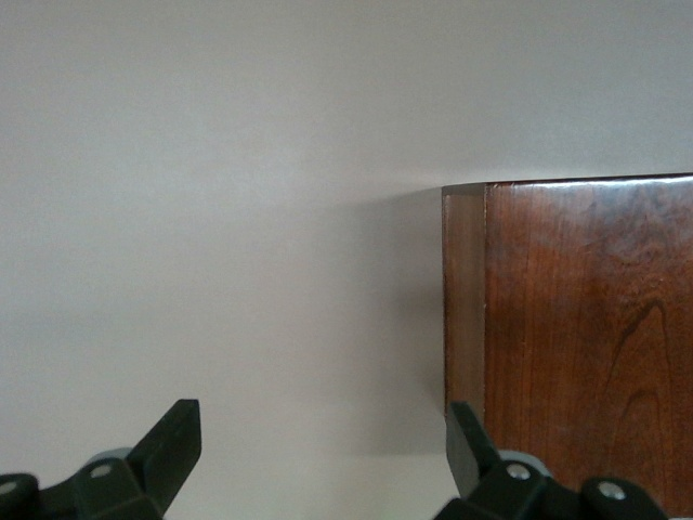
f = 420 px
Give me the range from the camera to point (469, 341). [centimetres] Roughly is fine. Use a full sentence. The depth at point (469, 341) is 46 cm.
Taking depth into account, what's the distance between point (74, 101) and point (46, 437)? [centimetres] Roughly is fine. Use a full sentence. distance from point (74, 101) to point (46, 437) is roughly 52 cm
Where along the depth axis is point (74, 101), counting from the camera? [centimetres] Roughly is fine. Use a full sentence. The camera is separated from point (74, 101) by 59 cm.
